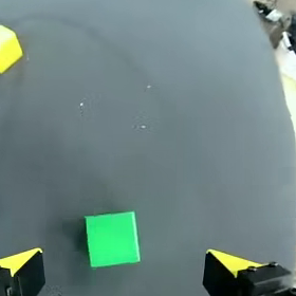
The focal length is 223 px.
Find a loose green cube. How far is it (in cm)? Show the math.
Location: (113, 238)
Opposite edges: (87, 242), (138, 237)
Apparent size = sqrt((138 - 87)^2 + (242 - 237)^2) = 51 px
Real size: about 3.0 cm
Distance = focal length * real size / apparent size = 223 * 3.0 / 51 = 13.1 cm
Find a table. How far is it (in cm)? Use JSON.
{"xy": [198, 104], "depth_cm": 18.8}
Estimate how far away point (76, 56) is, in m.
0.191
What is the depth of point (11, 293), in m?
0.065
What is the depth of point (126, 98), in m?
0.183
